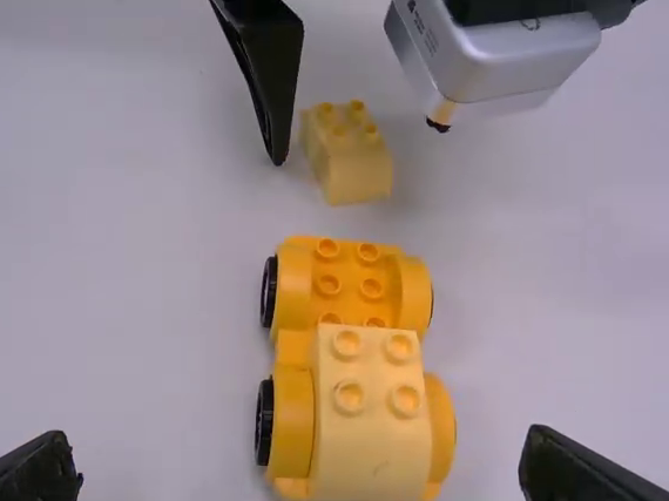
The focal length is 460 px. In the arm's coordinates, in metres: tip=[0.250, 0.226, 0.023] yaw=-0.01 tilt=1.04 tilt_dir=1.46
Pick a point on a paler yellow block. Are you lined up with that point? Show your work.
Paler yellow block: pixel (370, 449)
Going straight down, the gripper lands at: (271, 493)
Gap right in the image ≈ 0.025 m
Gap up in the image ≈ 0.008 m
Image right, in the arm's axes = (cos(yaw), sin(yaw)) = (cos(-0.01), sin(-0.01)) = (1.000, -0.010)
Image up, in the arm's axes = (-sin(yaw), cos(yaw)) = (0.010, 1.000)
Move = gap right * image right + gap up * image up = 0.025 * (1.000, -0.010) + 0.008 * (0.010, 1.000) = (0.025, 0.008) m
New position = tip + move = (0.250, 0.226) + (0.025, 0.008) = (0.275, 0.234) m
Distance to move = sqrt(0.025^2 + 0.008^2) = 0.026 m
Lined up (within 0.02 m)? 0.026 >= 0.02, so no
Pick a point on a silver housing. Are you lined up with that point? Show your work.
Silver housing: pixel (493, 59)
Going straight down, the gripper lands at: (271, 493)
Gap right in the image ≈ 0.042 m
Gap up in the image ≈ 0.084 m
Image right, in the arm's axes = (cos(yaw), sin(yaw)) = (cos(-0.01), sin(-0.01)) = (1.000, -0.010)
Image up, in the arm's axes = (-sin(yaw), cos(yaw)) = (0.010, 1.000)
Move = gap right * image right + gap up * image up = 0.042 * (1.000, -0.010) + 0.084 * (0.010, 1.000) = (0.043, 0.084) m
New position = tip + move = (0.250, 0.226) + (0.043, 0.084) = (0.293, 0.310) m
Distance to move = sqrt(0.043^2 + 0.084^2) = 0.094 m
Lined up (within 0.02 m)? 0.094 >= 0.02, so no
